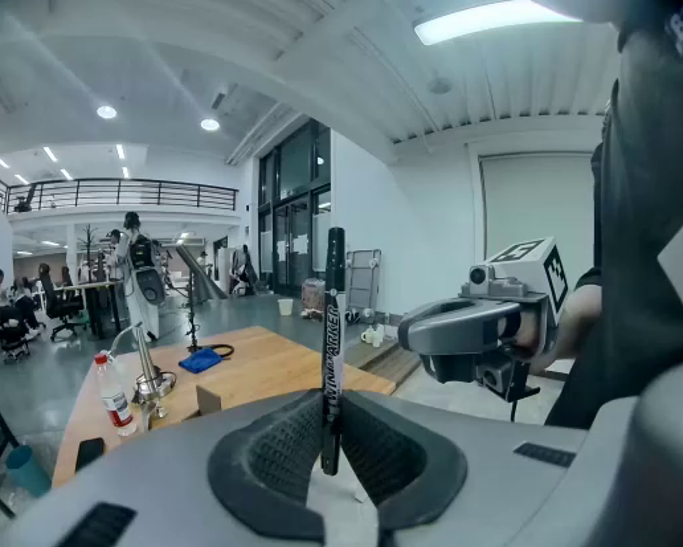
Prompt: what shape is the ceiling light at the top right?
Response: it's a long, thin rectangle.

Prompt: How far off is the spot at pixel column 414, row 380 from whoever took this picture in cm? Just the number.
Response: 179

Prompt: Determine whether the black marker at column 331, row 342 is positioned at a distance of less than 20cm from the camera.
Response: Yes

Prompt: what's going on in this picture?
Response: a gripper is holding a marker upright in a big, open indoor space with a wooden table, some robotic equipment and a person in dark clothes standing at the right.

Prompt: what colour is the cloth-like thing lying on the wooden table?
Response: bright blue

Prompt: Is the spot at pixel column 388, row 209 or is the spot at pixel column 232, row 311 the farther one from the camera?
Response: spot at pixel column 232, row 311

